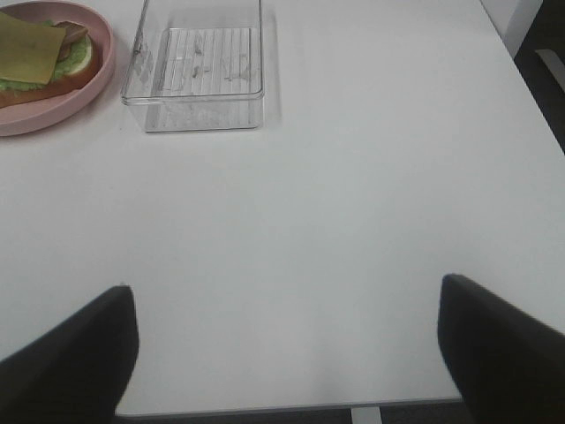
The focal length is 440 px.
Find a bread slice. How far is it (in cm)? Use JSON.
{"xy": [83, 72], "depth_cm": 47.1}
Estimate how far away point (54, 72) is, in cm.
46.0
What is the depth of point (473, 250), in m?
0.36
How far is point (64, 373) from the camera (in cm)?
8.3
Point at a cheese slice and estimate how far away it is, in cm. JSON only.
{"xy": [30, 46], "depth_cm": 47.4}
